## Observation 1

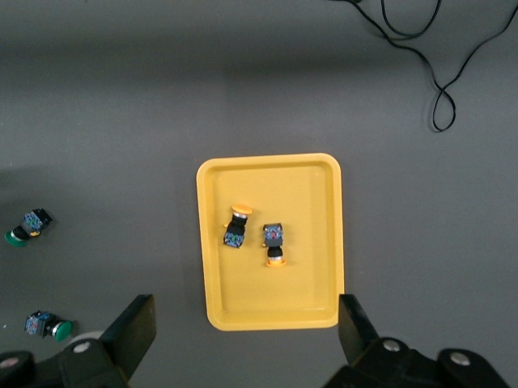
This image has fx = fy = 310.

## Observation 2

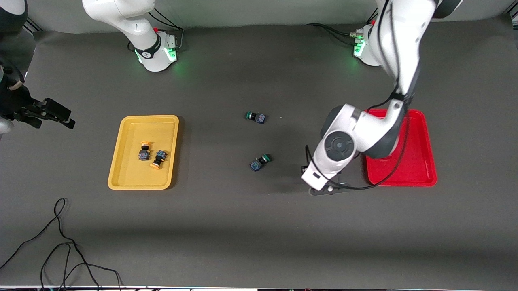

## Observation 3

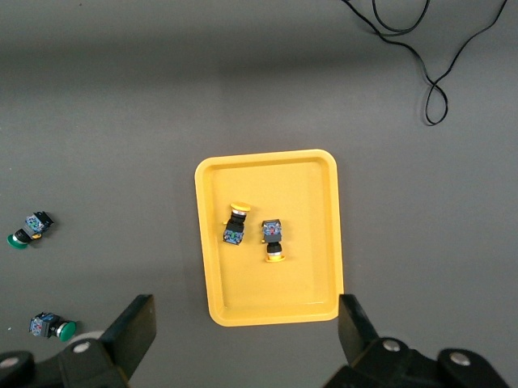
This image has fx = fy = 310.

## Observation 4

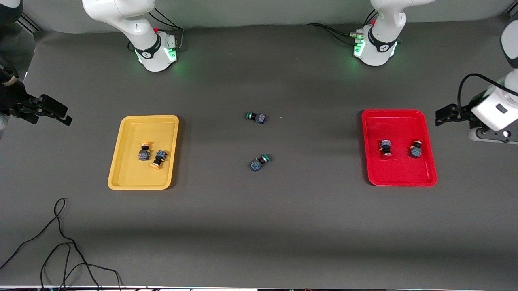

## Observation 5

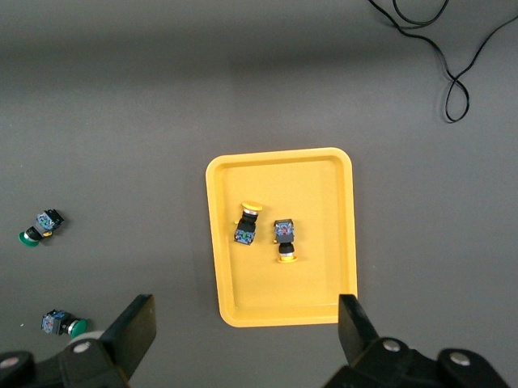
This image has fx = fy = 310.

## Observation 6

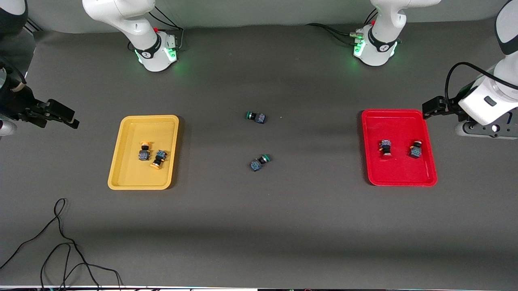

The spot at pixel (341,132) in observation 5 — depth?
The depth is 58.2 cm.
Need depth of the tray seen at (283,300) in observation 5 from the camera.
It's 62.7 cm away.
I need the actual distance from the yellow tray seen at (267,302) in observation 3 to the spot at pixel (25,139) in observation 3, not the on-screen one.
That's roughly 59.3 cm.
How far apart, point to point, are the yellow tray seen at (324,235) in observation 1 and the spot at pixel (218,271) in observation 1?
Looks like 21.9 cm.
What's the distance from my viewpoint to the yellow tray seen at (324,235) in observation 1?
Looks like 60.8 cm.
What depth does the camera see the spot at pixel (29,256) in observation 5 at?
Roughly 65.5 cm.
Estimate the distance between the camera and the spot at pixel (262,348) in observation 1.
Roughly 64.0 cm from the viewpoint.
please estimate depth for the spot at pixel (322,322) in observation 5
Approximately 60.5 cm.
